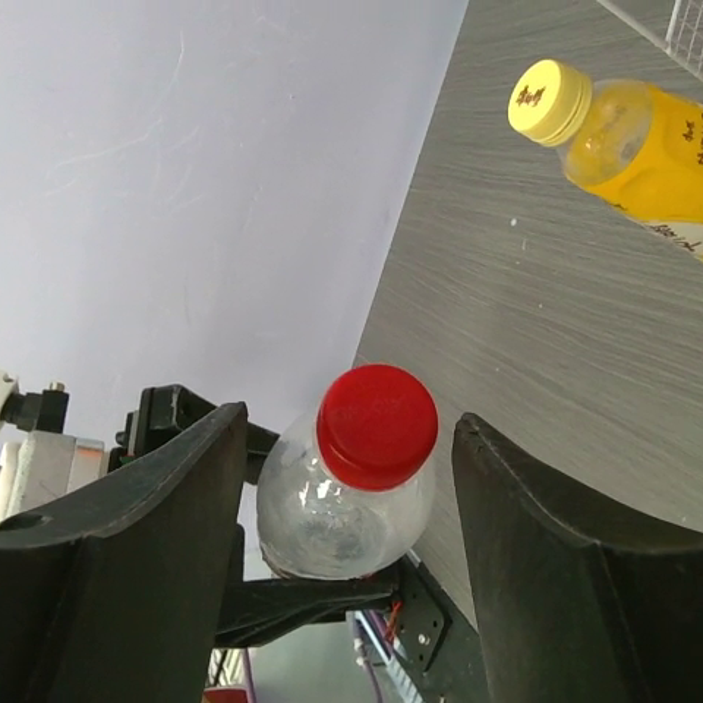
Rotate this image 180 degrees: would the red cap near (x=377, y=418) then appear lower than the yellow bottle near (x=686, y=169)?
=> No.
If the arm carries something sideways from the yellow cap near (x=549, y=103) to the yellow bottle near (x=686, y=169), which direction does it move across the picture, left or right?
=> Right.
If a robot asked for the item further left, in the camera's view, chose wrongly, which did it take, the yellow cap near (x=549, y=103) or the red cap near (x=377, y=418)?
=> The yellow cap.
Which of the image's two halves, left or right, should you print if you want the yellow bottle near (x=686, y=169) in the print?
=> Right.
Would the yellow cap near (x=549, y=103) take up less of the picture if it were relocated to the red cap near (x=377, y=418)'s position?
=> No.
